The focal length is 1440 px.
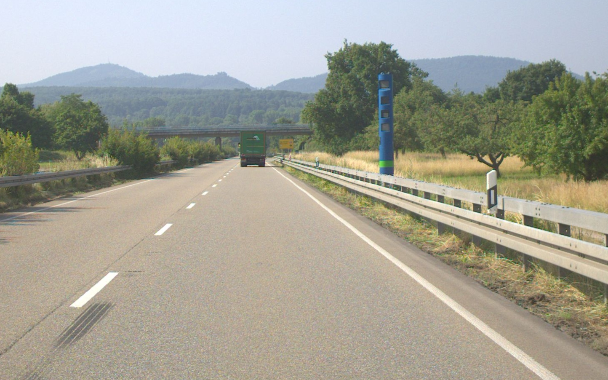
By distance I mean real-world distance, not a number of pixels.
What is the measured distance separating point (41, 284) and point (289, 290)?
2.82 m

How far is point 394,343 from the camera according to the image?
1160 centimetres

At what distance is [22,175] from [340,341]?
31922mm

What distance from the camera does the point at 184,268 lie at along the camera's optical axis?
60.9ft

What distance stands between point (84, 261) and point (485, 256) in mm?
5934

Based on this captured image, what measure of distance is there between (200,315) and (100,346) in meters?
2.16

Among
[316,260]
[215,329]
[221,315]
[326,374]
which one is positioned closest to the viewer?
[326,374]

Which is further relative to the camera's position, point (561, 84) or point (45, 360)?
point (561, 84)

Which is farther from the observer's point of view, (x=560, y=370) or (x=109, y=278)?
(x=109, y=278)

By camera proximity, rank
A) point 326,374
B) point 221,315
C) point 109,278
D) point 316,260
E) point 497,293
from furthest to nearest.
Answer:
point 316,260, point 109,278, point 497,293, point 221,315, point 326,374

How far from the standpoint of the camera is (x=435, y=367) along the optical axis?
33.8ft

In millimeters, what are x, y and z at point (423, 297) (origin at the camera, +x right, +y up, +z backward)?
(1258, -1122, -15208)

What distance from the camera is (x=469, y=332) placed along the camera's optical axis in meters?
12.3

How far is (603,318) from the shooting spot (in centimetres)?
1396

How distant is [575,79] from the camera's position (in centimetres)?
7082

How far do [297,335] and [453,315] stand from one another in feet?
7.23

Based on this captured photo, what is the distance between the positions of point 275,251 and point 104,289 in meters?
6.50

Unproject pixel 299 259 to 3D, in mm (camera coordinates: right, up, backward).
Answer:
(-61, -968, -20307)

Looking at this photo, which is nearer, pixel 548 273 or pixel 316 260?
pixel 548 273

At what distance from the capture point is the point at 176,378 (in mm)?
9663

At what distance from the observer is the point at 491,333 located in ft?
40.4

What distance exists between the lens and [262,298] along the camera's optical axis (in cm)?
1492

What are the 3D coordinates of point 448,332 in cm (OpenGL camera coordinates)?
(123, -120, -1233)
